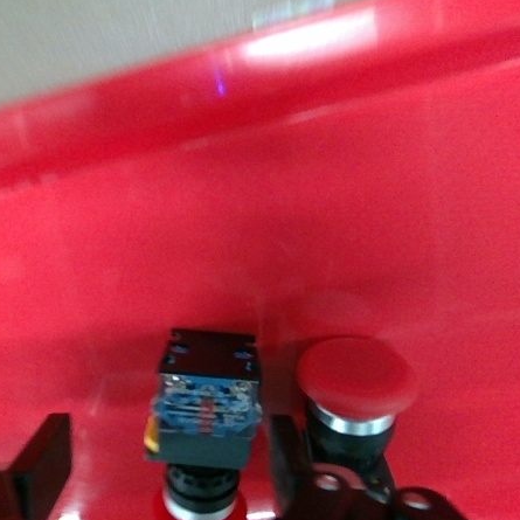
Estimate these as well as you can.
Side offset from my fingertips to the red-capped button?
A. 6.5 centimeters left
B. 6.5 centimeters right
B.

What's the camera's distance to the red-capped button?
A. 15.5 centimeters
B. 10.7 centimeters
A.

